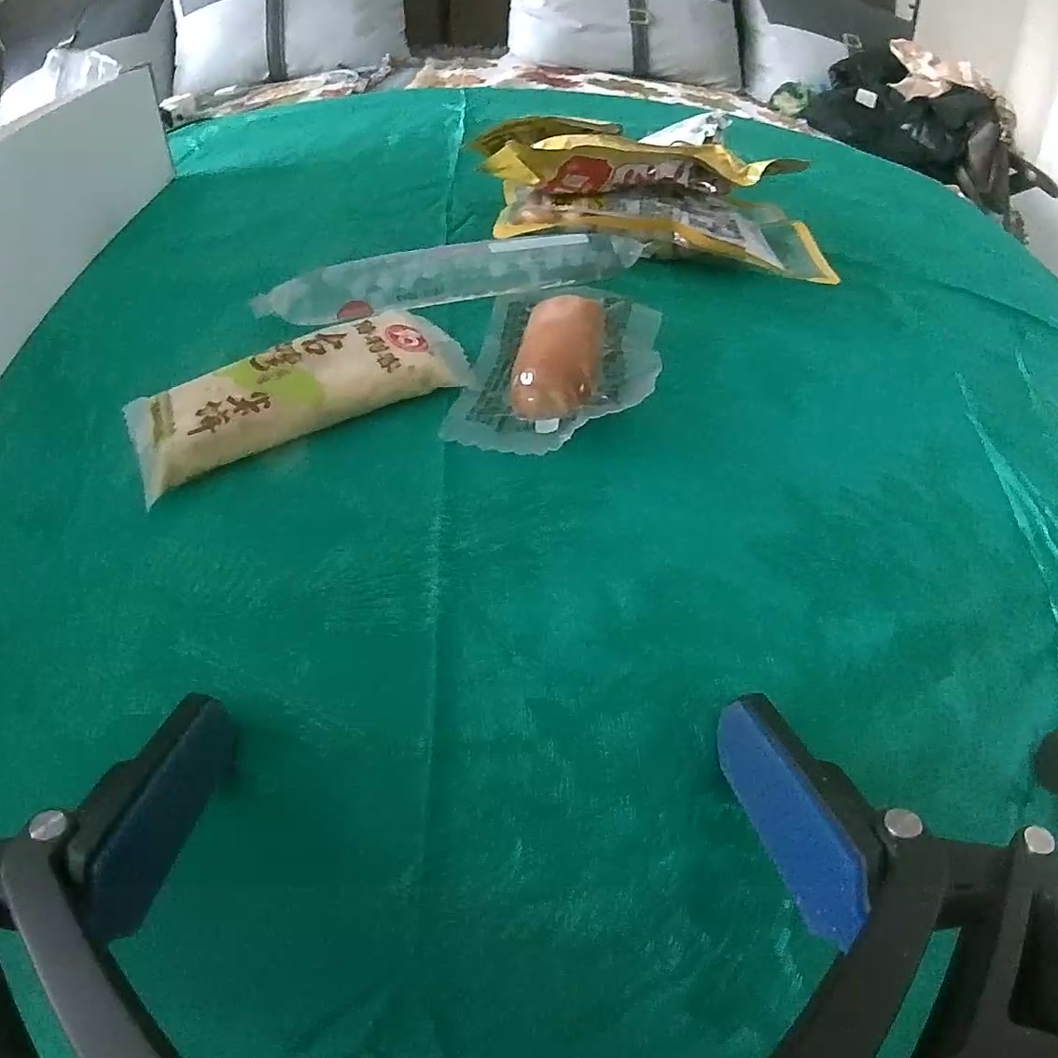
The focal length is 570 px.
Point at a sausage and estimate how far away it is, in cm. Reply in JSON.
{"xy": [554, 375], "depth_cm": 14.8}
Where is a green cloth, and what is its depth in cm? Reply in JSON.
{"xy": [481, 872], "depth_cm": 9.1}
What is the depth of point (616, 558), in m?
0.132
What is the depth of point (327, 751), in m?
0.105
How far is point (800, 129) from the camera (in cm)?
79.0
